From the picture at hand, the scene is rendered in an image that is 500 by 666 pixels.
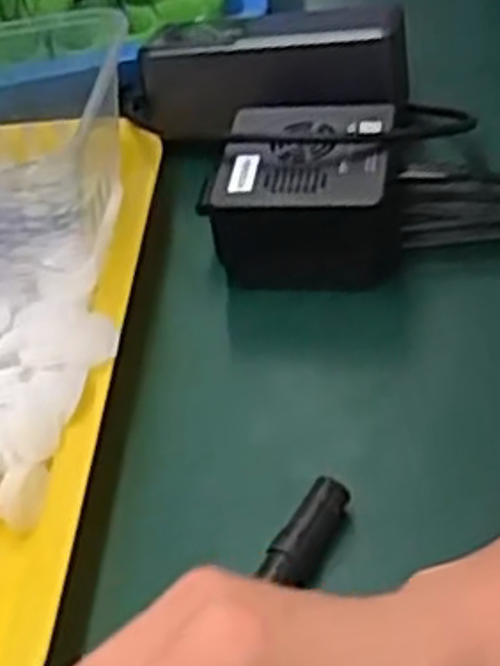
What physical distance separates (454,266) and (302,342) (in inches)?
2.95

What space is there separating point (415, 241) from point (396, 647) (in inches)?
10.51

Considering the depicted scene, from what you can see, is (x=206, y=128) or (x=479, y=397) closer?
(x=479, y=397)

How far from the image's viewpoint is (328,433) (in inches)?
18.08

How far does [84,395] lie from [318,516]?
0.10 m

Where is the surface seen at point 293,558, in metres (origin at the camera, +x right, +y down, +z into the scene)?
(0.015, 0.078, 0.383)

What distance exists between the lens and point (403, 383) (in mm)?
467

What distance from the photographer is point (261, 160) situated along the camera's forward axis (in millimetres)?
487

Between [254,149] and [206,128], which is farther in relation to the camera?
[206,128]

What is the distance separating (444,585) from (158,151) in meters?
0.30

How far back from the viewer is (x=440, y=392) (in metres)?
0.46

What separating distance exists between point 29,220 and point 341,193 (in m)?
0.14

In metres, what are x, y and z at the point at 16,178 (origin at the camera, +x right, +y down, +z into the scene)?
(-0.107, -0.071, 0.512)

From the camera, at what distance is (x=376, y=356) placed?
0.47 meters

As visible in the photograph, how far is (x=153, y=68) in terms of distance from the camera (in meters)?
0.56

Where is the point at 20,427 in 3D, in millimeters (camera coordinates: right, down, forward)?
(-86, 35, 416)

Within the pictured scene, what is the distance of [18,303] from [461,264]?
0.19m

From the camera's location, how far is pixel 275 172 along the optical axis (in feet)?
1.58

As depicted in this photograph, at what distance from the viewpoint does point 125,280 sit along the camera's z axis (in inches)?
20.22

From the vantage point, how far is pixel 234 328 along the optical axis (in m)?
0.49
